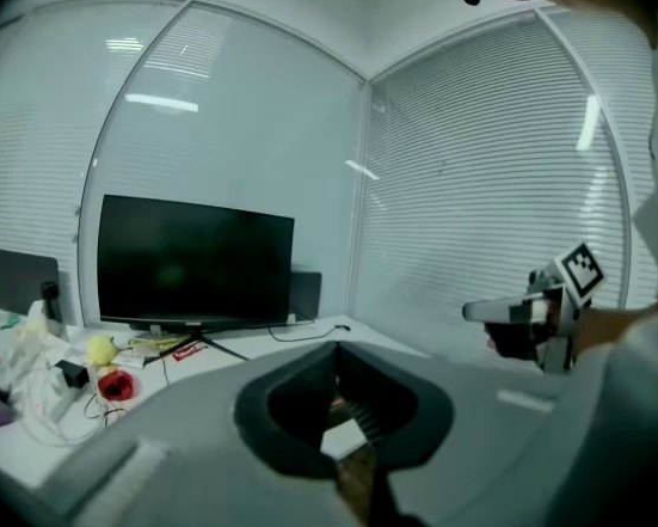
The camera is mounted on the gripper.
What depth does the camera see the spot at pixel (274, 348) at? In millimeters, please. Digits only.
622
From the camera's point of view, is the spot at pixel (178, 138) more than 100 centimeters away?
No.
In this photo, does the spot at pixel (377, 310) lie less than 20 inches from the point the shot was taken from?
No.
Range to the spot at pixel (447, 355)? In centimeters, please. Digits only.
61.9
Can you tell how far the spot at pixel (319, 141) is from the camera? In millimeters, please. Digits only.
856
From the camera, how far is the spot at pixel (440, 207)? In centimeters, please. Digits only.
68.1
